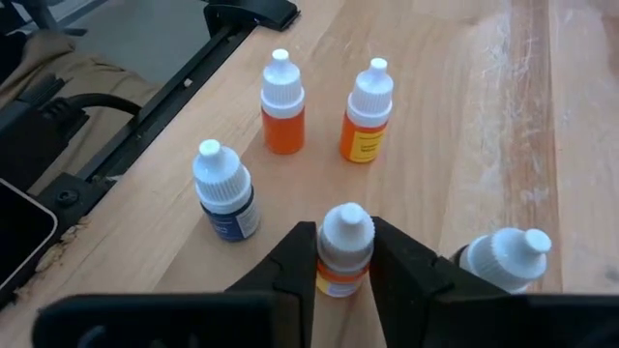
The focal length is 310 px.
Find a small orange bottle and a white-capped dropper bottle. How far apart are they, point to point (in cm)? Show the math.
Small orange bottle: at (282, 93), depth ≈ 12.1 cm
White-capped dropper bottle: at (222, 177), depth ≈ 9.4 cm
Offset across the image ≈ 3.6 cm
Depth offset = 12.1 - 9.4 = 2.7 cm
Distance = √(offset across the image² + depth offset²) = √(3.6² + 2.7²) = 4.5 cm
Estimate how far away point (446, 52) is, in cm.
19.7
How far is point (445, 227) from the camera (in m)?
0.130
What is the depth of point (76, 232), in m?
0.125
